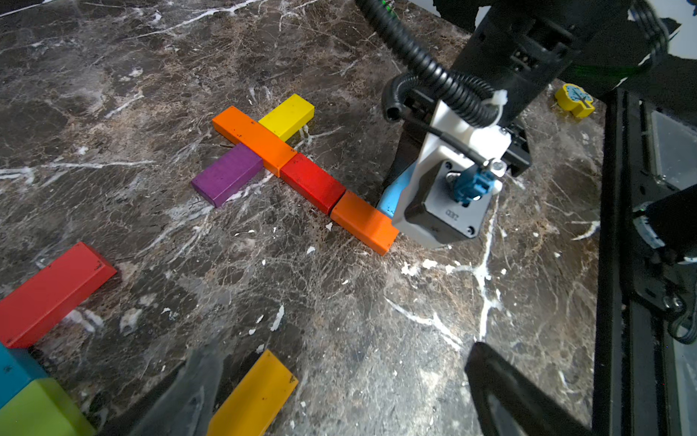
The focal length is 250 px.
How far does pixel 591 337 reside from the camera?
0.792 ft

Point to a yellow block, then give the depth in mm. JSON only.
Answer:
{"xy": [287, 116], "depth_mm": 269}

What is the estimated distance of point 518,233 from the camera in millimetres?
279

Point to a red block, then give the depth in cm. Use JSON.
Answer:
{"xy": [313, 183], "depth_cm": 23.8}

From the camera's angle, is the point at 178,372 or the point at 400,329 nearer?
the point at 178,372

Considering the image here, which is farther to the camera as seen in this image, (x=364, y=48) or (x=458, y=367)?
(x=364, y=48)

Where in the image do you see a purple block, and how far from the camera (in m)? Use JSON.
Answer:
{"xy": [227, 174], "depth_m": 0.225}

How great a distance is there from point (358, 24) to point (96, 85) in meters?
0.363

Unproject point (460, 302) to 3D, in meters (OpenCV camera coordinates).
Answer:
(0.099, 0.070, 0.232)

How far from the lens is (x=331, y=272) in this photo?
0.220m

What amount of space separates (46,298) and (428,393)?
271 mm

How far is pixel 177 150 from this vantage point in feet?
0.791

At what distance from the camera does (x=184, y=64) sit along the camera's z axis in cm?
29.2

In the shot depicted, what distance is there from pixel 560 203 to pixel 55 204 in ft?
1.665

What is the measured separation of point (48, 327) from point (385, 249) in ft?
0.798

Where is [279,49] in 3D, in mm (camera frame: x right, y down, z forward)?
(-96, -218, 339)

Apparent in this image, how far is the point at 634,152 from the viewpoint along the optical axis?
0.381 m

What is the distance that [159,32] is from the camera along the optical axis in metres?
0.309

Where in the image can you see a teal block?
[2, 366]

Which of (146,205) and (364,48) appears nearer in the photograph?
(146,205)

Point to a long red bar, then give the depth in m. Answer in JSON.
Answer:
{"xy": [49, 292], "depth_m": 0.159}

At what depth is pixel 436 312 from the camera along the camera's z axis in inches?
8.77

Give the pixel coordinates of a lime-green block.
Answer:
(37, 413)
